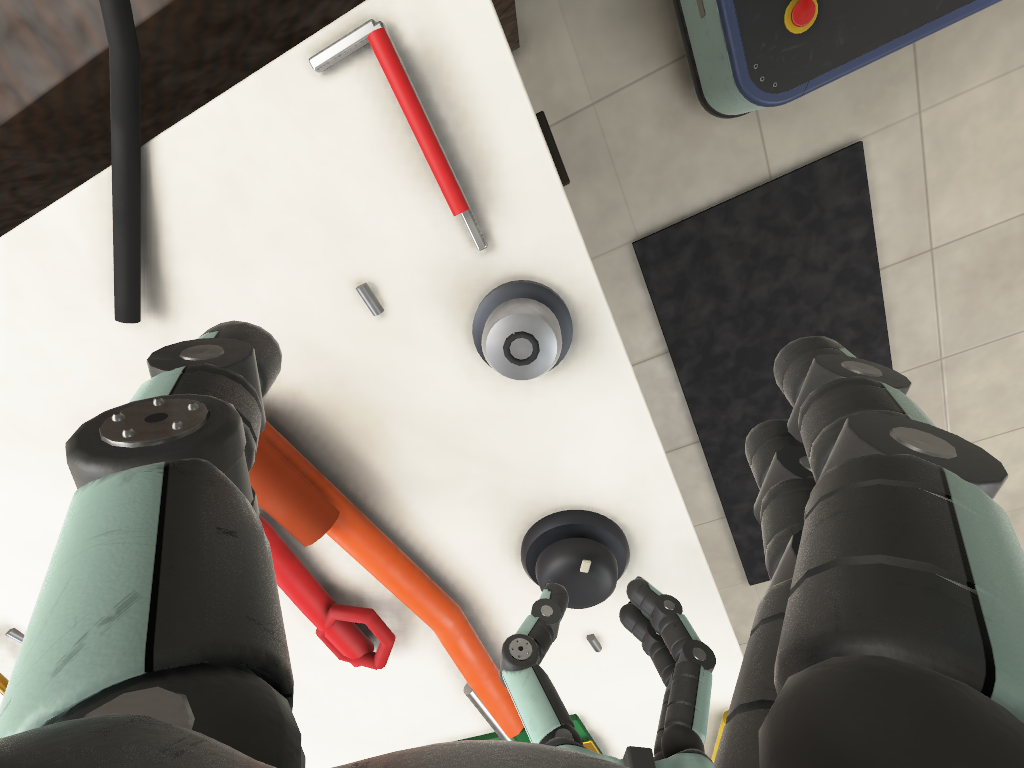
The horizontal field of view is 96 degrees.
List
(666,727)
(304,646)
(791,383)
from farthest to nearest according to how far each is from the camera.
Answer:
(304,646) > (666,727) > (791,383)

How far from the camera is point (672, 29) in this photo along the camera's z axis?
2.972 feet

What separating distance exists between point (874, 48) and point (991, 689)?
0.99m

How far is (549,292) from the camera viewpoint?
35.0cm

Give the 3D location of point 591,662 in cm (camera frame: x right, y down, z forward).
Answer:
(9.5, 33.1, 54.6)

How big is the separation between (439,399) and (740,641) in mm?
1786

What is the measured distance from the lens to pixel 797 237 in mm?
1046

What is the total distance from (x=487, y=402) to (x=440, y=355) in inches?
2.29

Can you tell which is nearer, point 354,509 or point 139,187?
point 139,187

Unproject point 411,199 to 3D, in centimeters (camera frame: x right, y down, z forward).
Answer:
(-7.3, -13.4, 33.3)

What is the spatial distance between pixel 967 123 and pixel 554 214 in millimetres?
1180

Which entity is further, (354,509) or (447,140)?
(354,509)

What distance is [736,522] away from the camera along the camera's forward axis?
1.40 meters

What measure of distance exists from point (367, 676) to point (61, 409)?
1.451 ft

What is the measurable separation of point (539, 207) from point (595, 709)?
605mm

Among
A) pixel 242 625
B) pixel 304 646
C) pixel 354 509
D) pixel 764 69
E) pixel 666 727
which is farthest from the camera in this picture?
pixel 764 69

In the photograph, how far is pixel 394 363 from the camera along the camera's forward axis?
1.279 feet

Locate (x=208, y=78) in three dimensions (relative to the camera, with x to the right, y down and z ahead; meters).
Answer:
(-0.304, -0.306, 0.460)

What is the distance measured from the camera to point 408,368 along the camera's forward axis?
1.284ft

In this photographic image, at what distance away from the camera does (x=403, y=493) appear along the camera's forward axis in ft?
1.47

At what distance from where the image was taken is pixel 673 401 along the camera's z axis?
1.25 meters

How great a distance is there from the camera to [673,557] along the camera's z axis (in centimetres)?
47.0

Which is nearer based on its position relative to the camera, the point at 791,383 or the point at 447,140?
the point at 791,383
